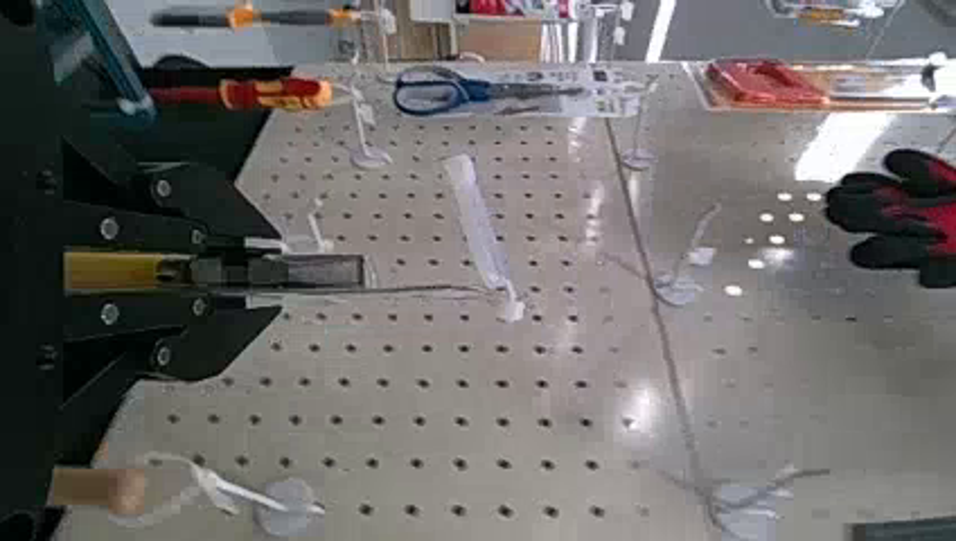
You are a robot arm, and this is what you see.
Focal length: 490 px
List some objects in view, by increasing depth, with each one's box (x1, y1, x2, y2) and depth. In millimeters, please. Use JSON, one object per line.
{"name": "wooden handle", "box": [47, 467, 147, 516], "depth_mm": 222}
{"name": "metal pegboard hook", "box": [108, 451, 325, 536], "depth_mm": 296}
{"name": "metal pegboard hook", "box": [654, 464, 830, 541], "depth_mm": 299}
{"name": "black and red glove", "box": [825, 149, 956, 289], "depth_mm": 337}
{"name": "metal pegboard hook", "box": [654, 203, 722, 307], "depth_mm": 406}
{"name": "blue-handled scissors", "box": [392, 65, 584, 117], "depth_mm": 448}
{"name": "red tool in package", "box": [706, 59, 827, 106], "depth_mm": 449}
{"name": "metal pegboard hook", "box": [620, 74, 658, 171], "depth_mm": 517}
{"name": "metal pegboard hook", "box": [347, 83, 392, 169], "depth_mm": 519}

